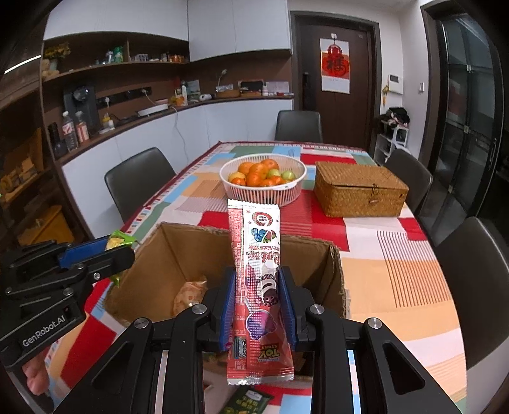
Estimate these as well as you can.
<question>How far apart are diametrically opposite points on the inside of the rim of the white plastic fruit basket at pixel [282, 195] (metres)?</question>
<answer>0.25</answer>
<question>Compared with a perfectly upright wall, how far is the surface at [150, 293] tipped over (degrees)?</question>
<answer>1</answer>
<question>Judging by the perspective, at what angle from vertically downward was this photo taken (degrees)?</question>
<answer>56</answer>
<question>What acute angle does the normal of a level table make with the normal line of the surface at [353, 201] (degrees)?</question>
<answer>88</answer>
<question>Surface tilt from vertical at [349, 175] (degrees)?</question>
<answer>89</answer>
